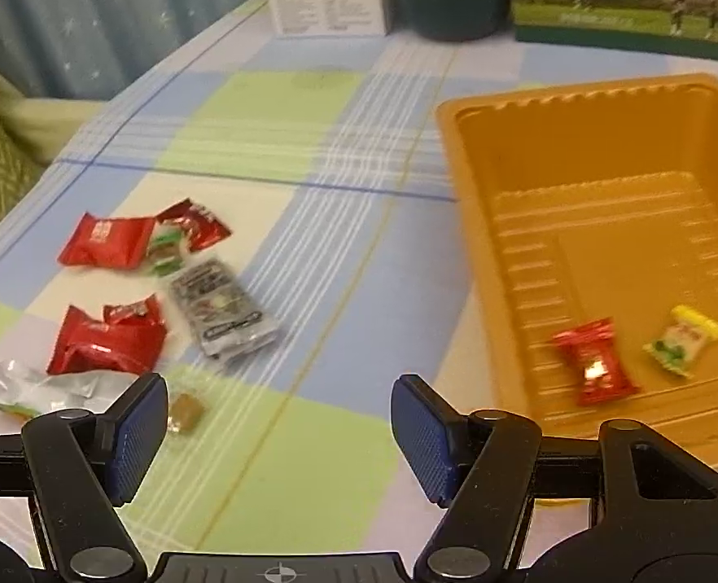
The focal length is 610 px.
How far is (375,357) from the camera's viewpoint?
0.338 meters

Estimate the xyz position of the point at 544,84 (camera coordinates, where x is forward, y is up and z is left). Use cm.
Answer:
(51.1, 18.2, -17.1)

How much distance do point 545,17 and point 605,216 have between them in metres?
0.275

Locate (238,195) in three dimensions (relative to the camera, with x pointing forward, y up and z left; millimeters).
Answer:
(461, 74, 92)

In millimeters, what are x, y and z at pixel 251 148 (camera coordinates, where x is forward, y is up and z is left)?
(503, 121, 90)

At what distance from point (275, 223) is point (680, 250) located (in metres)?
0.279

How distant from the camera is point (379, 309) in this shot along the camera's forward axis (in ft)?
1.187

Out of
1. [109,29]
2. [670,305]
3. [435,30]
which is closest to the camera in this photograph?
[670,305]

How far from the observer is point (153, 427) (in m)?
0.114

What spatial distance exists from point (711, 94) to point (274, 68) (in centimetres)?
43.0

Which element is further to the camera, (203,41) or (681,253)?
(203,41)

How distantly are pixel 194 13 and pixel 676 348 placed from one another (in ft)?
3.118

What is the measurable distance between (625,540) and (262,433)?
26.6cm

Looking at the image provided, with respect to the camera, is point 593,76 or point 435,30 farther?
point 435,30

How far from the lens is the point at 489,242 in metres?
0.292

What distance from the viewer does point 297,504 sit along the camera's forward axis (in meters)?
0.282

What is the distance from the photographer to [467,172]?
1.082 feet

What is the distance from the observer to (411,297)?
1.198ft

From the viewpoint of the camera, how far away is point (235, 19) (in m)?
0.734

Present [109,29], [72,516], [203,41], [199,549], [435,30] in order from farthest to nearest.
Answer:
1. [109,29]
2. [203,41]
3. [435,30]
4. [199,549]
5. [72,516]

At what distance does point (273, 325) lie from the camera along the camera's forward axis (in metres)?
0.345

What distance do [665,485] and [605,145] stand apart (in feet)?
1.163

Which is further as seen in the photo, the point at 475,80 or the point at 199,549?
the point at 475,80
